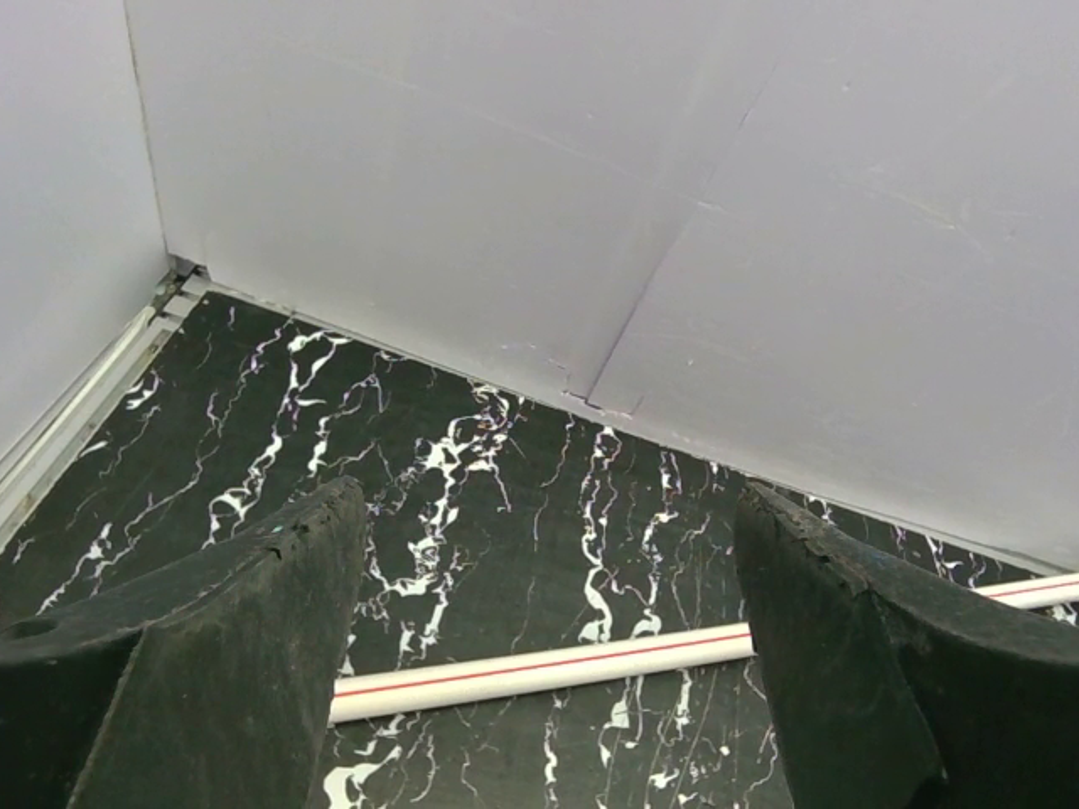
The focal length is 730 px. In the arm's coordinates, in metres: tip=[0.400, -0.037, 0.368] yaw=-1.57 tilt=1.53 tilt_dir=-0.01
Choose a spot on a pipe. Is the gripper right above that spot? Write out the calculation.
Pipe: pixel (531, 666)
Where the gripper would land: (381, 798)
Offset right in the picture ≈ 0.085 m
Offset up in the picture ≈ 0.080 m
Picture right, in the arm's axes = (cos(yaw), sin(yaw)) = (cos(-1.57), sin(-1.57)) = (0.001, -1.000)
Picture up, in the arm's axes = (-sin(yaw), cos(yaw)) = (1.000, 0.001)
Move = offset right × picture right + offset up × picture up = 0.085 × (0.001, -1.000) + 0.080 × (1.000, 0.001) = (0.080, -0.085) m
Target = tip + move = (0.400, -0.037) + (0.080, -0.085) = (0.480, -0.122) m
Distance to move = √(0.080² + (-0.085)²) = 0.117 m
Lined up (within 0.02 m)? 0.117 ≥ 0.02, so no
